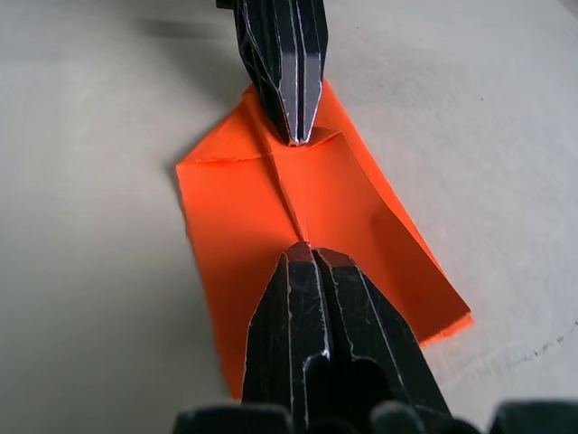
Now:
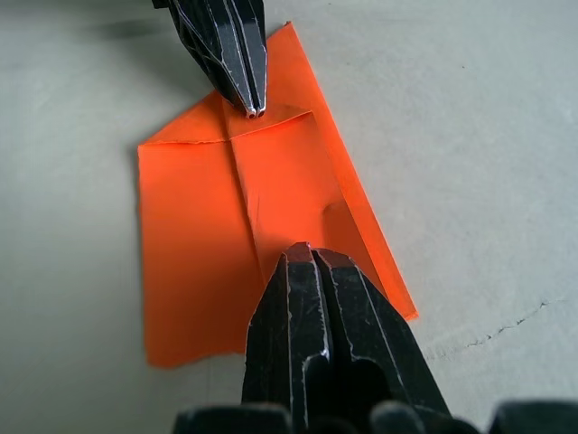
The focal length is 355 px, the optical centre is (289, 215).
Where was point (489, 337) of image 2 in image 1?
[535, 354]
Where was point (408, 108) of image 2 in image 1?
[439, 133]
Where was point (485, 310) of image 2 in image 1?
[529, 327]
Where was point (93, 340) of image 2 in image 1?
[153, 350]
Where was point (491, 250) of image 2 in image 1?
[527, 270]
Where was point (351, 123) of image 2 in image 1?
[390, 142]
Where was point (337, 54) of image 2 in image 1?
[370, 76]
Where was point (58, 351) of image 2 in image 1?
[115, 362]
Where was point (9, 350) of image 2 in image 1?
[61, 359]
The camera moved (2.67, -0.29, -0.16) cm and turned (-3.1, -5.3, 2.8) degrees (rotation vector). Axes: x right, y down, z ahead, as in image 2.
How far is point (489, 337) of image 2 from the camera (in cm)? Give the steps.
In image 1: (535, 354)
Lens distortion: small
Corrected for the turn = (535, 354) rotated by (3.1, 5.3, -2.8) degrees = (588, 328)
Disparity in x = 588 − 489 = 99 px
Pixels from centre = 588 − 289 = 299 px
Depth = (focal length × move right − pixels from centre × move ahead) / disparity = (355 × 2.67 − 299 × (-0.16)) / 99 = (947.85 − (-47.84)) / 99 = 995.69 / 99 = 10.1 cm
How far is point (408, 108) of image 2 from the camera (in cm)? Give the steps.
In image 1: (439, 133)
Lens distortion: small
Corrected for the turn = (439, 133) rotated by (3.1, 5.3, -2.8) degrees = (477, 100)
Disparity in x = 477 − 408 = 69 px
Pixels from centre = 477 − 289 = 188 px
Depth = (focal length × move right − pixels from centre × move ahead) / disparity = (355 × 2.67 − 188 × (-0.16)) / 69 = (947.85 − (-30.08)) / 69 = 977.93 / 69 = 14.2 cm
